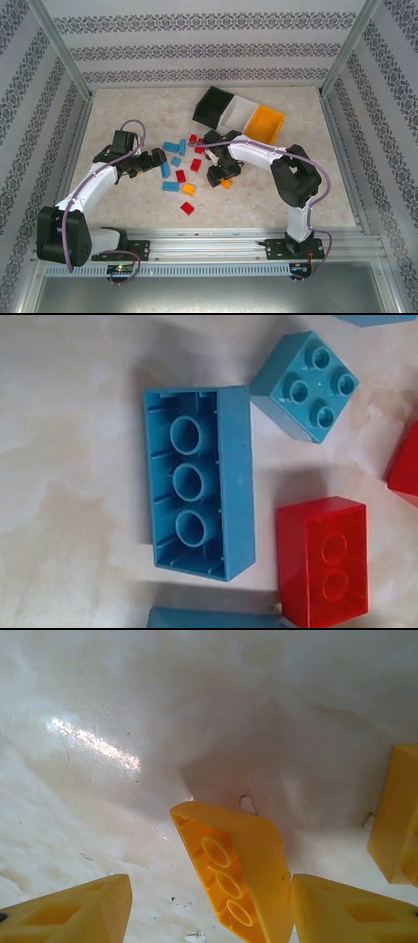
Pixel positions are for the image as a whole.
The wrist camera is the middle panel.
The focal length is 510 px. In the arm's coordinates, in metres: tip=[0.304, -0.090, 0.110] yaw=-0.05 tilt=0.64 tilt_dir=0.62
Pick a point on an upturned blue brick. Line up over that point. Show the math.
Upturned blue brick: at (197, 483)
Going straight down, the gripper lands at: (93, 515)
Error right in the picture ≈ 0.030 m
Error up in the picture ≈ 0.013 m
Picture right, in the arm's axes = (cos(yaw), sin(yaw)) = (cos(-0.05), sin(-0.05)) = (0.999, -0.050)
Picture up, in the arm's axes = (-sin(yaw), cos(yaw)) = (0.050, 0.999)
Move = error right × picture right + error up × picture up = 0.030 × (0.999, -0.050) + 0.013 × (0.050, 0.999) = (0.031, 0.011) m
Target = tip + move = (0.304, -0.090) + (0.031, 0.011) = (0.335, -0.079) m
Distance to move = √(0.031² + 0.011²) = 0.033 m
Lined up to begin with (within 0.02 m)? 0.033 ≥ 0.02, so no
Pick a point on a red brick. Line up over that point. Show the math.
Red brick: at (319, 562)
Going straight down, the gripper lands at: (93, 515)
Error right in the picture ≈ 0.084 m
Error up in the picture ≈ -0.024 m
Picture right, in the arm's axes = (cos(yaw), sin(yaw)) = (cos(-0.05), sin(-0.05)) = (0.999, -0.050)
Picture up, in the arm's axes = (-sin(yaw), cos(yaw)) = (0.050, 0.999)
Move = error right × picture right + error up × picture up = 0.084 × (0.999, -0.050) + (-0.024) × (0.050, 0.999) = (0.083, -0.028) m
Target = tip + move = (0.304, -0.090) + (0.083, -0.028) = (0.387, -0.118) m
Distance to move = √(0.083² + (-0.028)²) = 0.088 m
Lined up to begin with (within 0.02 m)? 0.088 ≥ 0.02, so no
